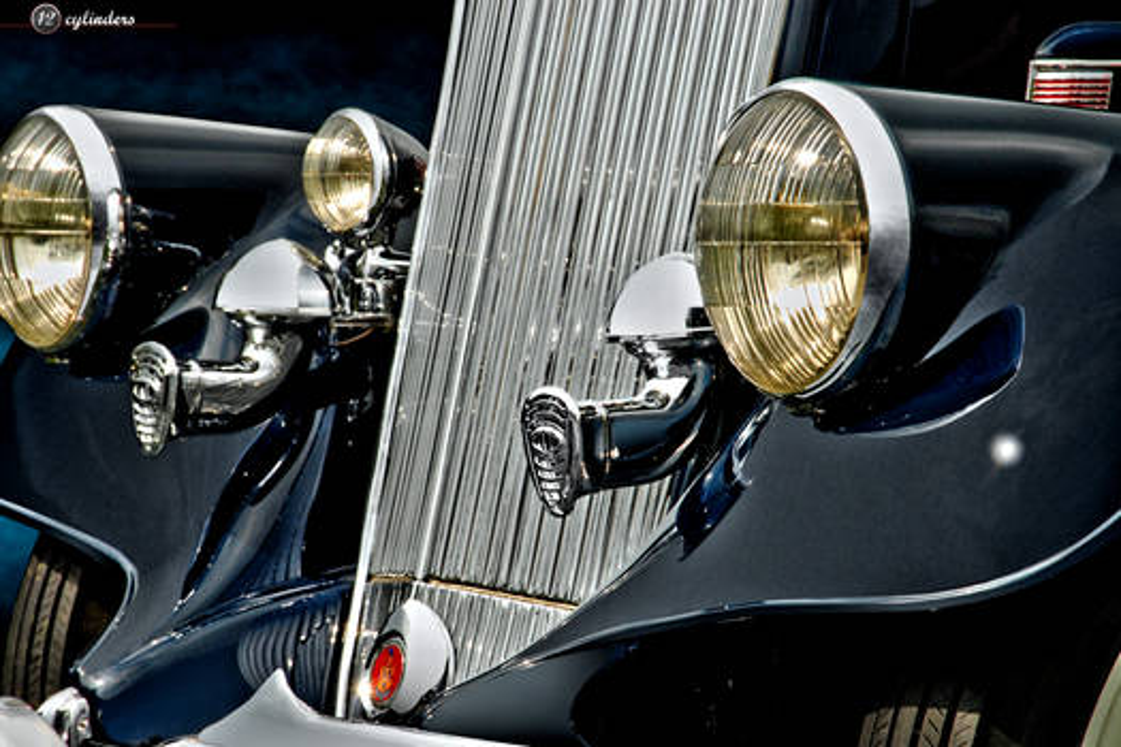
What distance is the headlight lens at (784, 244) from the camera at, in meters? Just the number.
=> 1.881
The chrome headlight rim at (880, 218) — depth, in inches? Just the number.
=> 71.4
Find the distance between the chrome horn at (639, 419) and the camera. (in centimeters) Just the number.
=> 213.7
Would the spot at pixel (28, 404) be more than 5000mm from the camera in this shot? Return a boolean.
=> false
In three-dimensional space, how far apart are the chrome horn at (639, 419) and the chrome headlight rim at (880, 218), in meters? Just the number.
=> 0.406
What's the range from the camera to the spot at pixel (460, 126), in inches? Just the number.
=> 96.9
